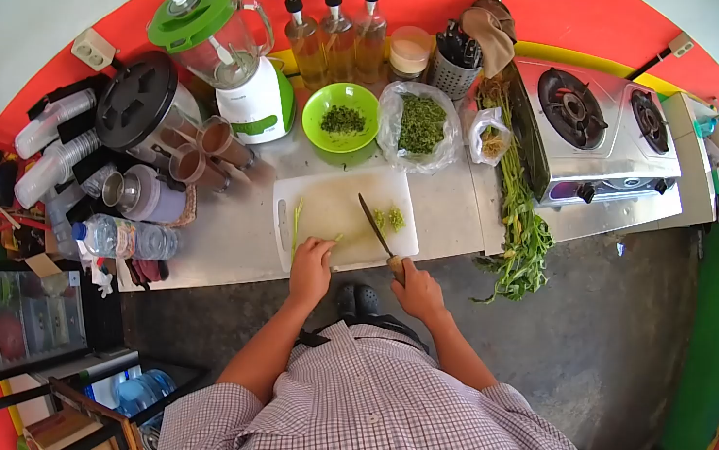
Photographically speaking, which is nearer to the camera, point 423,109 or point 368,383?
point 368,383

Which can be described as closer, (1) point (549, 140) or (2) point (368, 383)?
(2) point (368, 383)

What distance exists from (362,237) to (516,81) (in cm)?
54.2

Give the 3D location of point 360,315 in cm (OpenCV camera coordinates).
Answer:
(0.8, 41.8, 134.8)

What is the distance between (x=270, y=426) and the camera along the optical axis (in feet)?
0.74

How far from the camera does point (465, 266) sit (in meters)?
1.33

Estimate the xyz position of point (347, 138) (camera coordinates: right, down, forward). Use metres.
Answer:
(-0.025, -0.197, 0.662)

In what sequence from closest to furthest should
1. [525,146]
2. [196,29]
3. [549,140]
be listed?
1. [196,29]
2. [549,140]
3. [525,146]

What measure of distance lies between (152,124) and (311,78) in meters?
0.38

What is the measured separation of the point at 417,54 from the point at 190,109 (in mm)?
510

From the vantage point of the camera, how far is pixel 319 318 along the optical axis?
4.463ft

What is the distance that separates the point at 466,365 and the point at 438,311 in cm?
11.6

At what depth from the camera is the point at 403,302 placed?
56.9 cm

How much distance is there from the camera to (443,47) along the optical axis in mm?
528

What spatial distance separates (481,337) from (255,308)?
3.786ft

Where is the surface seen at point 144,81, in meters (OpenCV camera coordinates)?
(-0.404, -0.279, 0.408)

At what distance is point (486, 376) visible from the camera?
1.389ft

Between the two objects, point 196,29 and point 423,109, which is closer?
point 196,29

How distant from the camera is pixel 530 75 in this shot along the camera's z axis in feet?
1.84

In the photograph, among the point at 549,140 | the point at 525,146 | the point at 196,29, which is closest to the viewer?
the point at 196,29

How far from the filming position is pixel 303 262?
0.55m

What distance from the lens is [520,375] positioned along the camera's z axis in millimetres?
1276

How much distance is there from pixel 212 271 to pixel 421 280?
0.48m
